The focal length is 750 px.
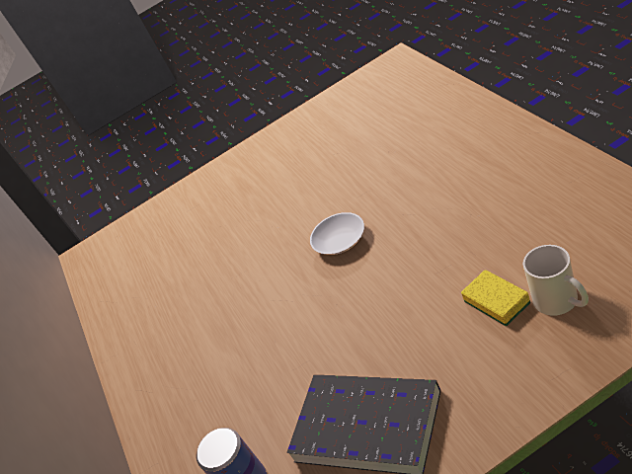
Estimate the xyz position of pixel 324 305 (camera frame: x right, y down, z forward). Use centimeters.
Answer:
(1.6, 13.0, 142.4)

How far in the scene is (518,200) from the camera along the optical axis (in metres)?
1.435

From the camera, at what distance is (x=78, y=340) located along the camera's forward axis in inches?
60.69

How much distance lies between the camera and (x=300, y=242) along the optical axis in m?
1.582

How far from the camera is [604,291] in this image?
3.990 ft

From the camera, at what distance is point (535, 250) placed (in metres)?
1.211

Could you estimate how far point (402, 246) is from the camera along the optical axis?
57.56 inches

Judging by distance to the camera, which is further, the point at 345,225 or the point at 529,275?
the point at 345,225

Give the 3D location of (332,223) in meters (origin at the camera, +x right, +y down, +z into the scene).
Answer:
(0.034, -0.028, 1.565)

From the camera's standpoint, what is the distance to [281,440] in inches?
48.74

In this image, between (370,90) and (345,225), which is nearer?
(345,225)

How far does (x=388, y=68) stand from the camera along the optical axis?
1.953m

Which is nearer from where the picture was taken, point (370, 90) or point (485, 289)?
point (485, 289)

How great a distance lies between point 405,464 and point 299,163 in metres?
0.882

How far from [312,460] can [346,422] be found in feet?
0.262

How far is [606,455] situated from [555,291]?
852 mm

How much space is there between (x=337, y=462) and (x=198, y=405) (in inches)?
12.66
